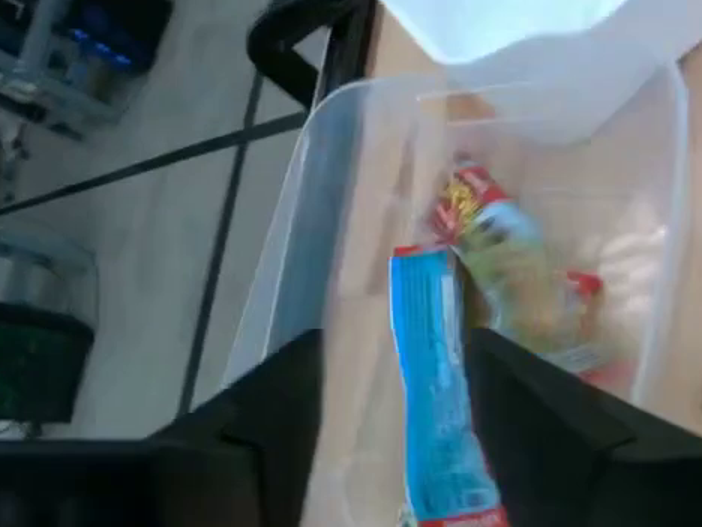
Q1. What's the z-distance of the blue bar at [438, 385] from the camera? [meters]
A1. roughly 0.17 metres

Q2. What's the z-distance of the surface at [236, 263] from the camera? [meters]
A2. roughly 1.79 metres

Q3. What's the z-distance of the surface at [543, 110] from the camera? [meters]
A3. roughly 0.20 metres

Q4. What's the z-distance of the surface at [182, 176] from the camera? [meters]
A4. roughly 2.23 metres

Q5. What's the z-distance of the surface at [228, 219] from the camera? [meters]
A5. roughly 1.89 metres

Q6. What's the z-distance of the surface at [149, 237] from the camera? [meters]
A6. roughly 2.28 metres

Q7. Using depth, how far is the blue bar at [438, 385] from the surface at [543, 110]? [meters]
A7. roughly 0.12 metres

